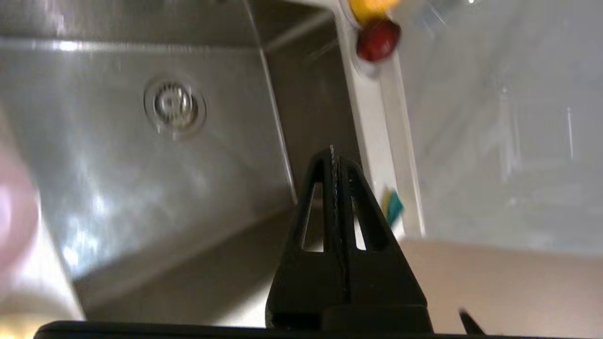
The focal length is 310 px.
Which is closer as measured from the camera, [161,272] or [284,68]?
[161,272]

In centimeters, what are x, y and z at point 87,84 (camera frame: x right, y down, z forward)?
(-30.8, -12.8, 43.3)

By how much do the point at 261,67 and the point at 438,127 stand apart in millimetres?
401

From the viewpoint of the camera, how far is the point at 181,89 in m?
0.56

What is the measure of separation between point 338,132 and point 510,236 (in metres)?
0.39

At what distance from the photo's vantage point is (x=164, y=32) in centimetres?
48.7

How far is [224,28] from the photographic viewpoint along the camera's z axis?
1.759 ft

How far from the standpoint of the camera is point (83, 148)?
41.9 centimetres

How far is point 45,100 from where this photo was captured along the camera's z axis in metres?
0.39

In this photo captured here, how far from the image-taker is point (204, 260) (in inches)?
19.90

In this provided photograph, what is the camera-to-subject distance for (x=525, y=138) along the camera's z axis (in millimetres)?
534

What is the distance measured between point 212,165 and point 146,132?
129 mm

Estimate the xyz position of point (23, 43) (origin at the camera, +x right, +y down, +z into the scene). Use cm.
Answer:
(-34.6, -16.2, 37.5)

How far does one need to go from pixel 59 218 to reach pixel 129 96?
0.21m

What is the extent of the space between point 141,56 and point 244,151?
247 mm

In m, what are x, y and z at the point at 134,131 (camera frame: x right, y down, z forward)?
(-0.266, -0.067, 0.479)

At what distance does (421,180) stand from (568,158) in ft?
0.81

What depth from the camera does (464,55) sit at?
0.56 meters

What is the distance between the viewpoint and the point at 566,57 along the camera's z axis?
47.7cm

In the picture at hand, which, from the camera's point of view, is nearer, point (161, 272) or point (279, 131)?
point (161, 272)
